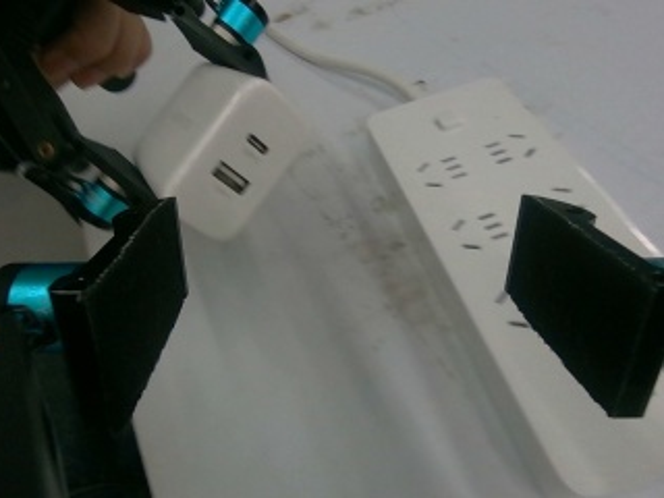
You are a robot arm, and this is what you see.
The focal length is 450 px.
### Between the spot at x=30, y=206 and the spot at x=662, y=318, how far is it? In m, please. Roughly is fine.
Roughly 1.56 meters.

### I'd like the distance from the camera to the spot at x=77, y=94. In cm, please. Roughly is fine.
Roughly 39 centimeters.

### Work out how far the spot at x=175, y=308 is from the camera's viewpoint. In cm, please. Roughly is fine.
Roughly 11 centimeters.

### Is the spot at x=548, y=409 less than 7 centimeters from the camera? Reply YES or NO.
NO.

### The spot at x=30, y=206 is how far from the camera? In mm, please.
Roughly 1299 millimeters.

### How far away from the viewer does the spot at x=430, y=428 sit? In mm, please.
Roughly 194 millimeters.

